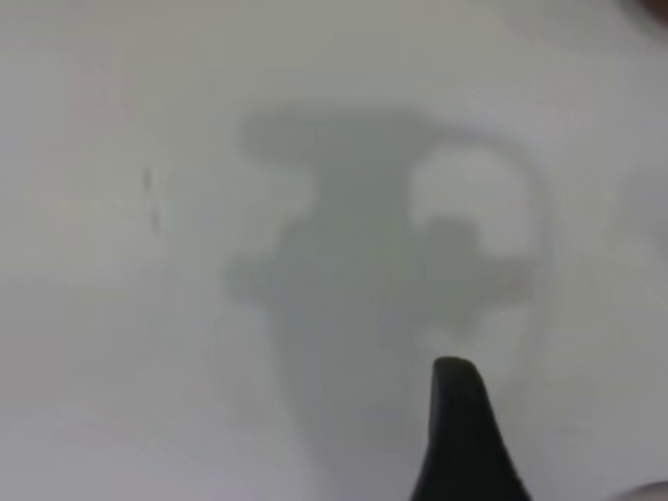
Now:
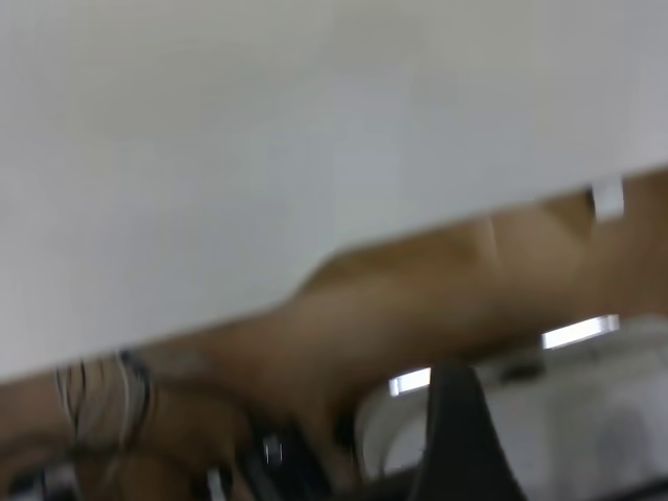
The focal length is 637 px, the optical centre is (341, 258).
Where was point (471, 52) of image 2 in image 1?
out of view
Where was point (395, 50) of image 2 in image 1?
out of view
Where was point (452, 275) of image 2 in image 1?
out of view
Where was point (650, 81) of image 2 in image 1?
out of view
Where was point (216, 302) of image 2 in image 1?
out of view
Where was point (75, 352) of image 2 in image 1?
out of view
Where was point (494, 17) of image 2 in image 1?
out of view
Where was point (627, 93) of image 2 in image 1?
out of view
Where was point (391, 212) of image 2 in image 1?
out of view
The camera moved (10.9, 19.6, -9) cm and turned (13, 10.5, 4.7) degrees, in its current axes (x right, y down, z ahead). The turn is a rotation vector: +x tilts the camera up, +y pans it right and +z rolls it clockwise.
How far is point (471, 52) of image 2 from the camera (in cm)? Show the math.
Same point in image 1: out of view, so can't triangulate
Depth by eye ≈ 45.1 cm
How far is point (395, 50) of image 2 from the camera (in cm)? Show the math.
Same point in image 1: out of view, so can't triangulate
Depth by eye ≈ 44.5 cm
